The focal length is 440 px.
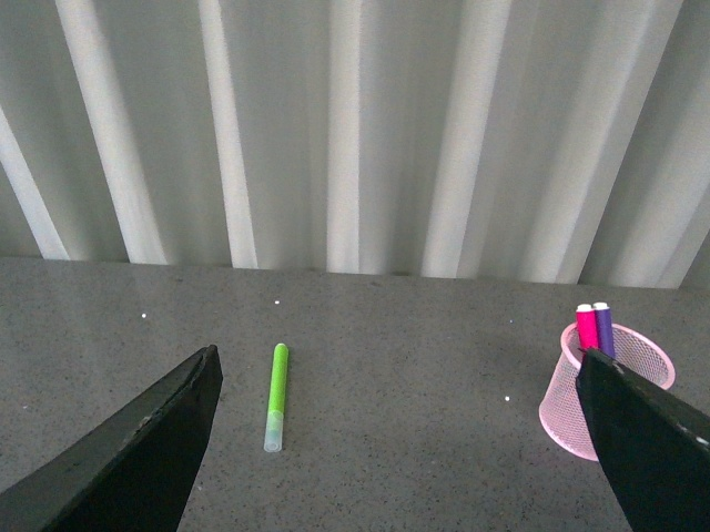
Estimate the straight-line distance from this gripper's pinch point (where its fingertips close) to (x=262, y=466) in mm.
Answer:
334

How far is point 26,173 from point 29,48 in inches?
6.10

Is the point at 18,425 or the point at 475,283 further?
the point at 475,283

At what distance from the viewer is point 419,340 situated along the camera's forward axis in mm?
541

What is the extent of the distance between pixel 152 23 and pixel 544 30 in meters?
0.459

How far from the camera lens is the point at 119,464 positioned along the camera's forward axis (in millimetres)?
64

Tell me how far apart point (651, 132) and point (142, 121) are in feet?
2.169

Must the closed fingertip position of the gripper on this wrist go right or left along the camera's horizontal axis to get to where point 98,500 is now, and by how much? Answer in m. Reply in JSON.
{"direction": "left", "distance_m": 0.044}

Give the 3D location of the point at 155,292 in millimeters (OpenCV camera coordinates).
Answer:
(-276, 27, 612)

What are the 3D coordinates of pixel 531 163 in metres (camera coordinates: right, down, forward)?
(0.248, -0.153, 0.616)

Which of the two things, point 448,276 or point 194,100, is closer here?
point 194,100

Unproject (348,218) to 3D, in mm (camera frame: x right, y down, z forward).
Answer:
(-8, -75, 623)

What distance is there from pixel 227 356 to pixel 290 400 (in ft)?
0.334

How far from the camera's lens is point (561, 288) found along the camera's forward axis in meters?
0.666

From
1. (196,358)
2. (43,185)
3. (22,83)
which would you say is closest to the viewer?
(196,358)

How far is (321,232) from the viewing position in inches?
26.48

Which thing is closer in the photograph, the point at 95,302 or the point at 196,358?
the point at 196,358

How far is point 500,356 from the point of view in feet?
1.719

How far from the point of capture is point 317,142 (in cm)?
59.8

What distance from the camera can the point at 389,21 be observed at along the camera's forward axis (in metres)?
0.488

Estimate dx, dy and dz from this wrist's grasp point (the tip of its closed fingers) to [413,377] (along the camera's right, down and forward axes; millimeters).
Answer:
(56, 94, 386)

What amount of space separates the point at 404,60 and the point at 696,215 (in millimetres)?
447

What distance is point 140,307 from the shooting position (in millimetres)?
580

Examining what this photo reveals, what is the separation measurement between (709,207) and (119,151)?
30.98 inches

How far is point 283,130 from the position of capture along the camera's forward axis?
0.583 meters

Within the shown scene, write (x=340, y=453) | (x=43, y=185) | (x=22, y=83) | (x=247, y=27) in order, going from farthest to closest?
(x=43, y=185) > (x=22, y=83) > (x=247, y=27) > (x=340, y=453)

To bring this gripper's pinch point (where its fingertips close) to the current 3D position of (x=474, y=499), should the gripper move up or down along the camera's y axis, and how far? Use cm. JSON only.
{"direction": "down", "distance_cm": 16.8}
